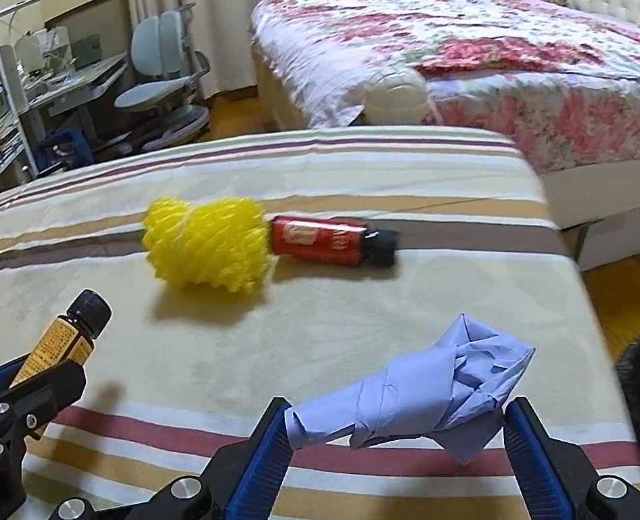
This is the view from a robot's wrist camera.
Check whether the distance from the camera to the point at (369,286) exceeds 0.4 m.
Nope

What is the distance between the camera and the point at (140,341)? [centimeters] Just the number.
20.9

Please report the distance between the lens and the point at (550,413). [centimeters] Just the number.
14.2

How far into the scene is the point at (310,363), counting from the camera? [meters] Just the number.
0.181

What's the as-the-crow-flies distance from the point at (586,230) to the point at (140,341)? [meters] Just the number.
1.056

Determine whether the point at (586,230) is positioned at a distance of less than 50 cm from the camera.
Nope

